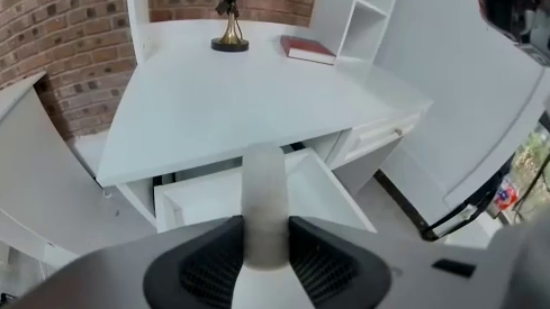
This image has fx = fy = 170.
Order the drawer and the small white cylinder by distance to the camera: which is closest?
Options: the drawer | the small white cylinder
the small white cylinder
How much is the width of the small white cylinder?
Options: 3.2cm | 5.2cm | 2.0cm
3.2cm
